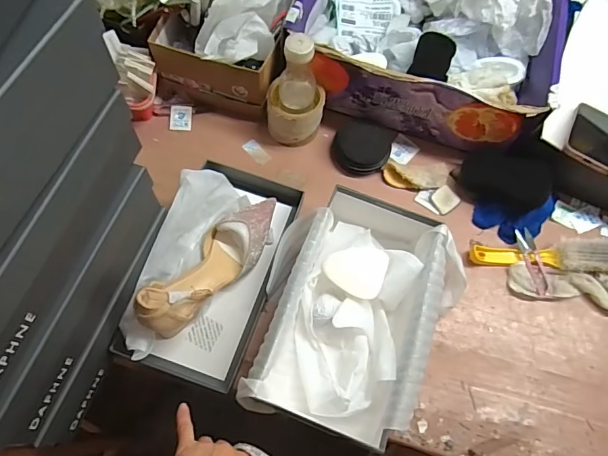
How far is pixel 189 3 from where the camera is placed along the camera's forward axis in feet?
2.14

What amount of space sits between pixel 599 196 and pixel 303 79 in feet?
1.69

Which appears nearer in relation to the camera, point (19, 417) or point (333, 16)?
point (19, 417)

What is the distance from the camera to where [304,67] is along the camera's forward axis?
0.63 metres

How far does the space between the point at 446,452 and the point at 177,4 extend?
728mm

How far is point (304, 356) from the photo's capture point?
570 millimetres

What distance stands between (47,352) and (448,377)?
48.5cm

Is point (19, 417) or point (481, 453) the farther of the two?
point (481, 453)

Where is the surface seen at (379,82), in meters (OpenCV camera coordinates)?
(0.113, -0.218, 0.661)

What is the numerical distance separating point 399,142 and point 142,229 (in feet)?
1.45

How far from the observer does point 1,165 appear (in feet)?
1.03

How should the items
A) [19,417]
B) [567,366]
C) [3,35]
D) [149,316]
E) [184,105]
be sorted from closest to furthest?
[3,35] < [19,417] < [149,316] < [567,366] < [184,105]

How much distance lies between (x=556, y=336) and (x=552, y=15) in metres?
0.49

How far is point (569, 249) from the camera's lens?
2.171 feet

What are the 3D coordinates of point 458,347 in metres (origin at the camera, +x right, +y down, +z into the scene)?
(0.215, 0.166, 0.627)

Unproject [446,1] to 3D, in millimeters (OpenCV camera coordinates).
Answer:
(241, -385, 748)

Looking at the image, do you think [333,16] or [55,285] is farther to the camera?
[333,16]

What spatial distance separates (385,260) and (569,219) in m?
0.34

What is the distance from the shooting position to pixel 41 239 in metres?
0.37

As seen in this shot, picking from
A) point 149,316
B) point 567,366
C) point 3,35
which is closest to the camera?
point 3,35

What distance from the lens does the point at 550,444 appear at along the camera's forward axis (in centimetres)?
57.9

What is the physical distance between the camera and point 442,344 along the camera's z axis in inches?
24.73

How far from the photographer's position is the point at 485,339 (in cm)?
63.3
